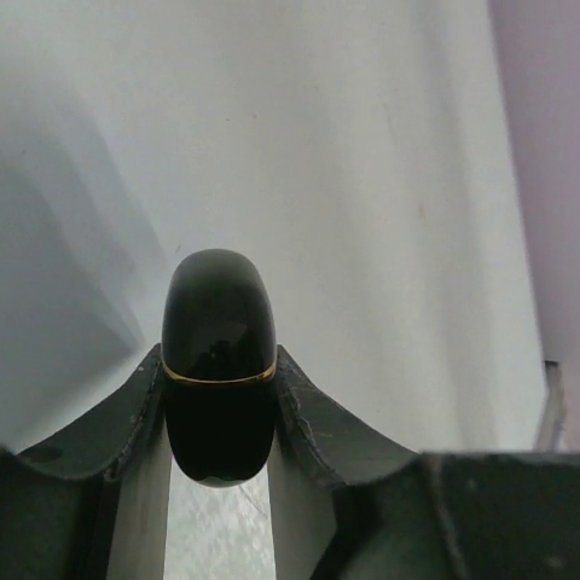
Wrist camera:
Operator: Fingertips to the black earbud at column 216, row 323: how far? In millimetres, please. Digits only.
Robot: 59
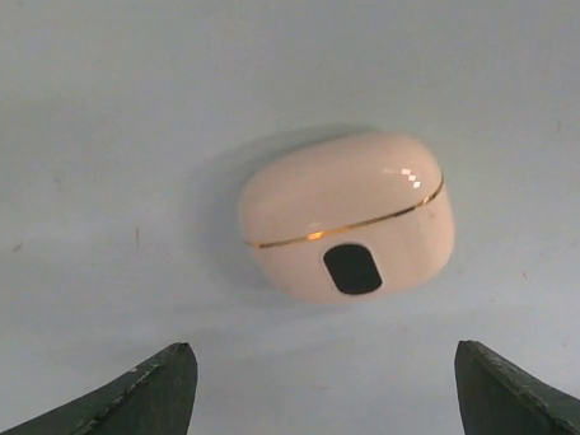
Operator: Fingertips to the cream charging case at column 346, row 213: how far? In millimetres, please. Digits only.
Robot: 40
